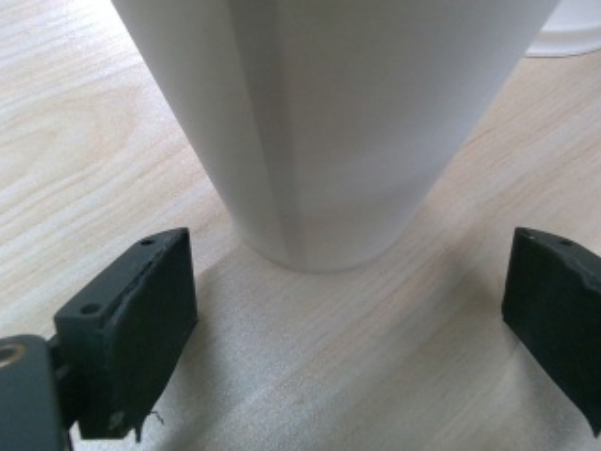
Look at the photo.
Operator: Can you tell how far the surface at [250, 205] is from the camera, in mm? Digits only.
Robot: 83
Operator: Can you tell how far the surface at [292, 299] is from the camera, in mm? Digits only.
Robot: 106
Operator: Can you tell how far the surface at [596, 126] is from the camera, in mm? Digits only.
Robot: 132
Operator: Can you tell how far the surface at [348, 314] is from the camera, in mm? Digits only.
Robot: 103
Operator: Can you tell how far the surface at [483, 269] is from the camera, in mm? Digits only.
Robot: 108
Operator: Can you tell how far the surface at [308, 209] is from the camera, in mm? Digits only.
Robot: 77
